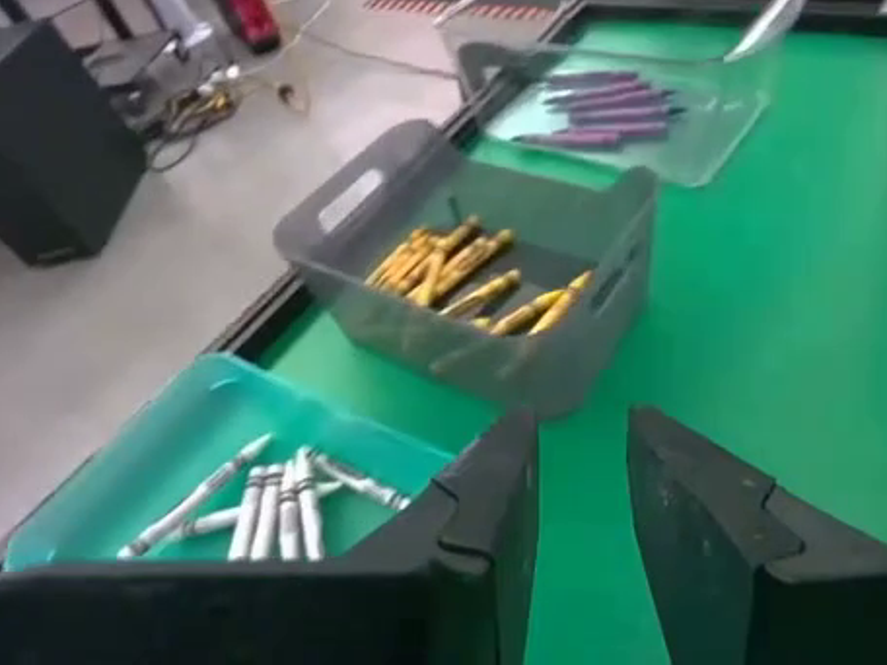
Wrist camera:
How far to the left or right of where the gripper is pointing is the grey bin at (411, 185)? I need it in inches. Positive means right.

-3.7

Would the hand remain short of the grey bin at (411, 185) following a 5.7 in forward move along its axis? Return a boolean.

true

The yellow crayon at (502, 284): how far in front of the fingers, along the direction the hand points? I need it in inches.

11.5

Right or left: which way to slide the gripper toward the yellow crayon at (502, 284)?

left

